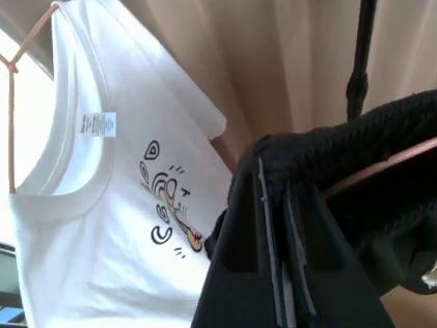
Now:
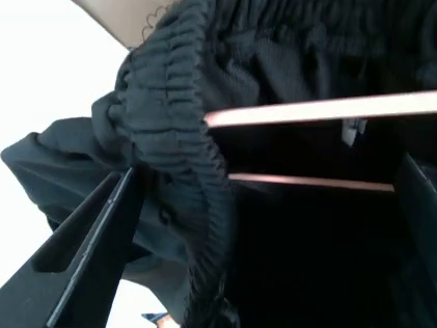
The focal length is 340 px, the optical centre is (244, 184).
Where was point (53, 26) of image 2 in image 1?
[134, 43]
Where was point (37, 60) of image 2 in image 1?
[124, 72]
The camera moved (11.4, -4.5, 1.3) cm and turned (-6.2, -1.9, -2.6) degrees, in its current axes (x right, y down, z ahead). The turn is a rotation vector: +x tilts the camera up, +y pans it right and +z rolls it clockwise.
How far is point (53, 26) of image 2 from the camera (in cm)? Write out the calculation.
Match in image 1: (134, 43)
Lens distortion: small
Corrected for the turn = (134, 43) rotated by (6.2, 1.9, 2.6) degrees = (148, -6)
Parallax in x = 148 - 53 = 95 px
Pixels from centre = 148 - 244 = -96 px
Depth = (focal length · move right - pixels from centre · move ahead) / parallax = (340 · 11.4 - (-96) · 1.3) / 95 = (3876 - (-124.8)) / 95 = 4000.8 / 95 = 42.1 cm
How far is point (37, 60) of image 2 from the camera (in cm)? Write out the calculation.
Match in image 1: (124, 72)
Lens distortion: small
Corrected for the turn = (124, 72) rotated by (6.2, 1.9, 2.6) degrees = (138, 26)
Parallax in x = 138 - 37 = 101 px
Pixels from centre = 138 - 244 = -106 px
Depth = (focal length · move right - pixels from centre · move ahead) / parallax = (340 · 11.4 - (-106) · 1.3) / 101 = (3876 - (-137.8)) / 101 = 4013.8 / 101 = 39.7 cm
